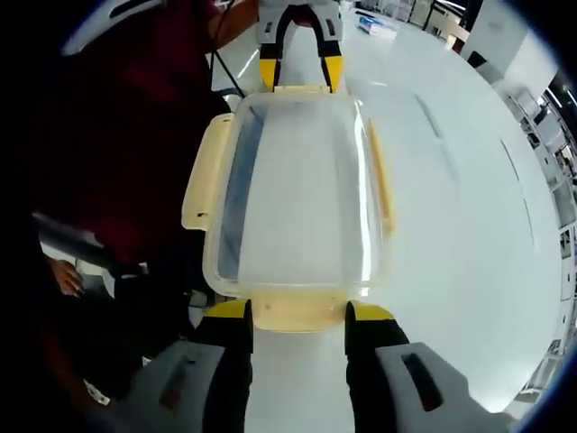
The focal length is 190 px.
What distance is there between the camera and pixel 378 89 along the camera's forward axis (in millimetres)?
248

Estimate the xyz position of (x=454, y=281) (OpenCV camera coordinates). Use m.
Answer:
(0.173, 0.069, 0.154)

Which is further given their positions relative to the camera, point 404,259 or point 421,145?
point 421,145

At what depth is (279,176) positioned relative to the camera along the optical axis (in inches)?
6.73

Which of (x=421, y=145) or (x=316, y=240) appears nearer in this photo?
(x=316, y=240)

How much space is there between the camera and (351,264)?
145mm

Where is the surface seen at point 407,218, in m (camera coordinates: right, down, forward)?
(0.110, -0.002, 0.176)

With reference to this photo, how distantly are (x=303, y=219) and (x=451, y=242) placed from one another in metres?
0.17

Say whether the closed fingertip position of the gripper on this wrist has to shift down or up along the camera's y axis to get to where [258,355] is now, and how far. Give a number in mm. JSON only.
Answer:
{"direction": "down", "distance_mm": 61}

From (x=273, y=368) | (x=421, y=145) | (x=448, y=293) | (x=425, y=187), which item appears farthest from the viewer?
(x=421, y=145)

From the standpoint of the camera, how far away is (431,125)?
22.8 cm

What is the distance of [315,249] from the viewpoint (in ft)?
0.49

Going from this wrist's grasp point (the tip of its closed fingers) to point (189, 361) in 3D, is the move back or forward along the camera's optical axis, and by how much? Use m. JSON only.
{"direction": "back", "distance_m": 0.084}

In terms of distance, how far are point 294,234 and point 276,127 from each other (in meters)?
0.12

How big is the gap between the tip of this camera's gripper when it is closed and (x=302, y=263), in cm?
2.9

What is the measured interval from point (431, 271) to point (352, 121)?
189 mm

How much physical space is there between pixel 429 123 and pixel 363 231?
0.800 ft

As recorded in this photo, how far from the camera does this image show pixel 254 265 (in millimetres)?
148

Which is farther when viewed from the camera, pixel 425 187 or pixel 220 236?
pixel 425 187

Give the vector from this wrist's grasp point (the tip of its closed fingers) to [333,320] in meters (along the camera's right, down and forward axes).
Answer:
(0.010, 0.011, -0.014)

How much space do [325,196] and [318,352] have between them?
137 mm

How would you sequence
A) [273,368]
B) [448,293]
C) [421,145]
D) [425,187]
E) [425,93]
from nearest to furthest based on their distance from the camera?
[273,368]
[448,293]
[425,187]
[421,145]
[425,93]

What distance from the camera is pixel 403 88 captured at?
259 mm

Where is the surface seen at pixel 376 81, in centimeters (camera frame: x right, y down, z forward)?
(13.7, -25.1, 25.8)

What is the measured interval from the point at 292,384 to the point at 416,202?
0.22m

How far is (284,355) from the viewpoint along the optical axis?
132 millimetres

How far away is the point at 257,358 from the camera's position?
13.0 cm
